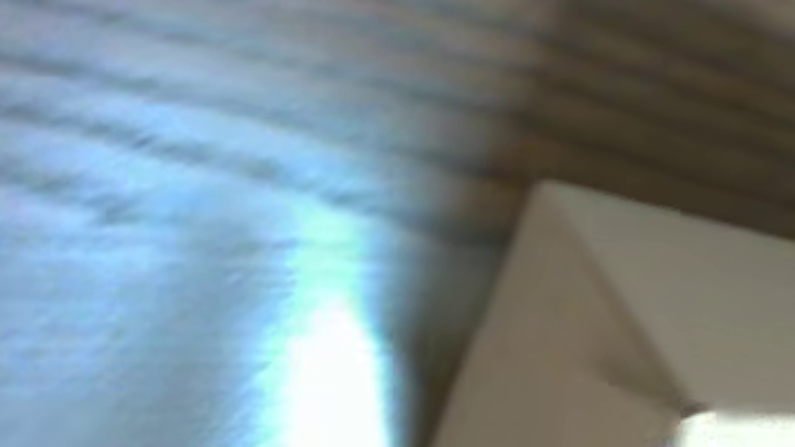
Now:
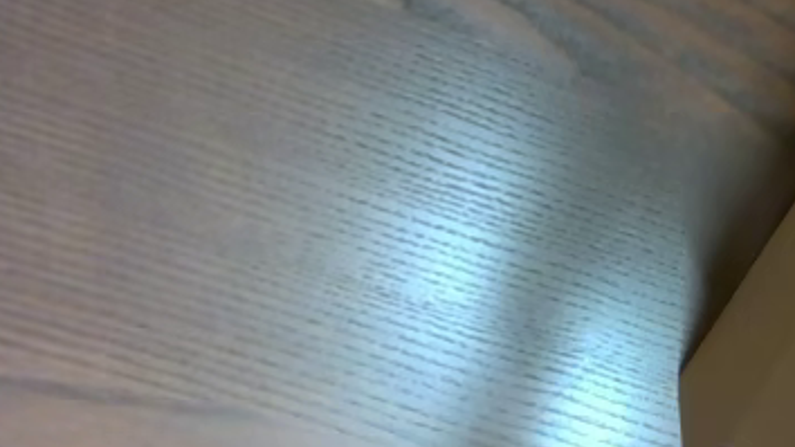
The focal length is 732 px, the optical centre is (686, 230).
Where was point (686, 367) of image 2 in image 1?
out of view
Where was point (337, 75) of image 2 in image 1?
out of view
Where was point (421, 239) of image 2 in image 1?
out of view
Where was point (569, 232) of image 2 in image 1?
[175, 425]
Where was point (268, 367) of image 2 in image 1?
out of view
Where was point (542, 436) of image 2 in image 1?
out of view
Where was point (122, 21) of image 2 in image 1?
out of view
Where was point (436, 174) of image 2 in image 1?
out of view
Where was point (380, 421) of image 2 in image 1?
out of view
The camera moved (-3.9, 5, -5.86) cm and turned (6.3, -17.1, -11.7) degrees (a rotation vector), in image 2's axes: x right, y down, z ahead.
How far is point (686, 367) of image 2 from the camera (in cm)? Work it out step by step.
Same point in image 1: out of view, so can't triangulate
Estimated depth ≈ 30.4 cm
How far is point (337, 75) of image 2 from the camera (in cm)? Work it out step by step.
Same point in image 1: out of view, so can't triangulate
Estimated depth ≈ 24.3 cm
